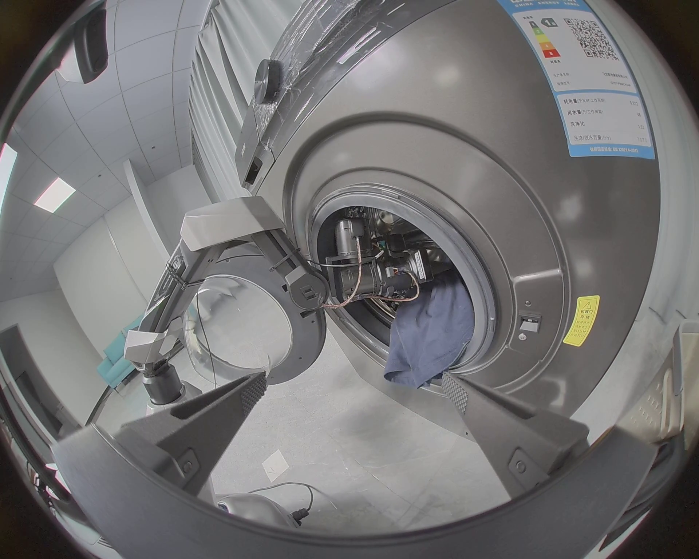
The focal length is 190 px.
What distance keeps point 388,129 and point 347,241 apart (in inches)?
5.97

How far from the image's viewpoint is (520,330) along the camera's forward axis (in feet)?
0.479

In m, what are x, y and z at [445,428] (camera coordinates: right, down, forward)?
(0.264, 0.413, 0.405)

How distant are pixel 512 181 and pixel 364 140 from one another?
0.424ft

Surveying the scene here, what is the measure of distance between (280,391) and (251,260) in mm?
724

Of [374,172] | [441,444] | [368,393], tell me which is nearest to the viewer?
[374,172]

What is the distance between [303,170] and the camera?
0.239m

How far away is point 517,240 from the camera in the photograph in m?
0.113

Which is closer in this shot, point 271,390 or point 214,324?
point 214,324

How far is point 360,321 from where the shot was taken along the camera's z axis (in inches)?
16.41

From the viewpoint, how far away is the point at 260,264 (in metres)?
0.376

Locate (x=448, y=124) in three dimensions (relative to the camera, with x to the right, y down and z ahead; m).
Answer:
(0.066, -0.105, 0.096)

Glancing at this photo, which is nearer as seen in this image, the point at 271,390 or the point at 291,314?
the point at 291,314

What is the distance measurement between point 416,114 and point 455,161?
4.5cm

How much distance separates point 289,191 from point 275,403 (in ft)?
2.858

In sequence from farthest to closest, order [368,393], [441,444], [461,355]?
[368,393] → [441,444] → [461,355]

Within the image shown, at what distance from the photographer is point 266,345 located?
467mm

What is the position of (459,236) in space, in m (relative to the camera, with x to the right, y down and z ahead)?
(0.093, -0.037, 0.145)

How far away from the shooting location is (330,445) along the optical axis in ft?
1.609

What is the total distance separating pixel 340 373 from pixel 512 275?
77.9 centimetres

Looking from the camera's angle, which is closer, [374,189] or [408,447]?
[374,189]

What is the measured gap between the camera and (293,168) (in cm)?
24.1

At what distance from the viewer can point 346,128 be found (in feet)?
0.503
